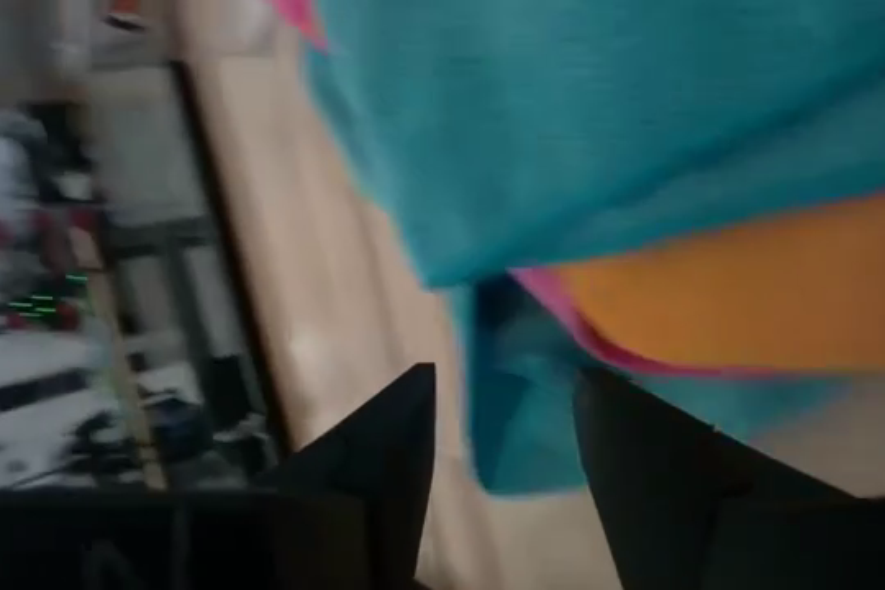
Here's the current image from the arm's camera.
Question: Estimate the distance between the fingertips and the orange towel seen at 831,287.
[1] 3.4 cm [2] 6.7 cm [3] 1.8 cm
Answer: 2

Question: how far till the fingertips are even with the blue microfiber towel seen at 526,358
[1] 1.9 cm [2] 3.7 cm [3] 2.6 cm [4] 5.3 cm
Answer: 4

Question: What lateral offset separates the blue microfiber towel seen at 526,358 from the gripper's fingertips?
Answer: 1.0 cm right.

